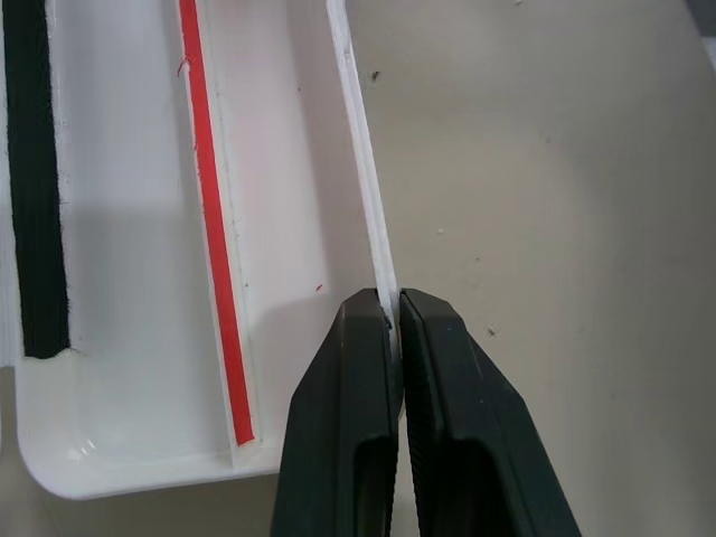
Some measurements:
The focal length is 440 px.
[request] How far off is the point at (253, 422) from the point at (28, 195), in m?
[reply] 0.085
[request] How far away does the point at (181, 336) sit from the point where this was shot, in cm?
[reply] 11.9
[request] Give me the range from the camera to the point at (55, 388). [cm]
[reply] 11.4
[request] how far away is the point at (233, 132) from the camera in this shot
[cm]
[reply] 13.2
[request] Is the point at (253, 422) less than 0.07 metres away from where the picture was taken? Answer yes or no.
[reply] No
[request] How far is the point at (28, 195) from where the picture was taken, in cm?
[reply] 11.6
